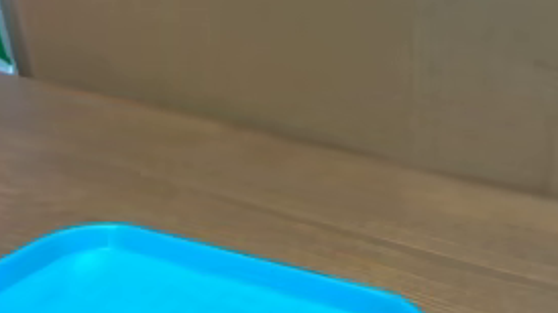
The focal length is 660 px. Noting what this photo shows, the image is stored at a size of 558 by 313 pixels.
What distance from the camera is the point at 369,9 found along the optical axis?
2.179ft

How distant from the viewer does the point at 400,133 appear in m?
0.691

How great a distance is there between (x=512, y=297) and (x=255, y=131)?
1.362 ft

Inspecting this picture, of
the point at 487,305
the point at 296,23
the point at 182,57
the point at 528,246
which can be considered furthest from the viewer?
the point at 182,57

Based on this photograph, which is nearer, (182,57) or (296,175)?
(296,175)

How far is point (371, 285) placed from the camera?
479mm

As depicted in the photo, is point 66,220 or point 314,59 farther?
point 314,59

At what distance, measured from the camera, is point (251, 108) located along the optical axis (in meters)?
0.802

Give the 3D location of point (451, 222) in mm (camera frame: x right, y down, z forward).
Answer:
(154, 59, 572)

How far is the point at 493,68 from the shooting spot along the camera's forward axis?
1.997ft

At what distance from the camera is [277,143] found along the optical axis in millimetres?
762

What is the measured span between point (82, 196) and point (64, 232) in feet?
0.362

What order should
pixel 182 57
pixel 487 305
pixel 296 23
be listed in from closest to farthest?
1. pixel 487 305
2. pixel 296 23
3. pixel 182 57

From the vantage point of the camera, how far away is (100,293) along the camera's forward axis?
47.6 cm

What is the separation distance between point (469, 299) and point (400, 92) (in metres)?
0.276

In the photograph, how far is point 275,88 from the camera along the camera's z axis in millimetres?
770

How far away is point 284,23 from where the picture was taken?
73.3 centimetres

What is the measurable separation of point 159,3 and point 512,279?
54.7cm

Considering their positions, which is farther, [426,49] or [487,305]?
[426,49]

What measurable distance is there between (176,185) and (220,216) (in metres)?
0.082

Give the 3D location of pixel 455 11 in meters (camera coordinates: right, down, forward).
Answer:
(0.167, -0.137, 0.612)

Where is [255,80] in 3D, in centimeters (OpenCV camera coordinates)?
(-2.3, -8.7, 78.5)

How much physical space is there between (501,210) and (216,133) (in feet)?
1.162
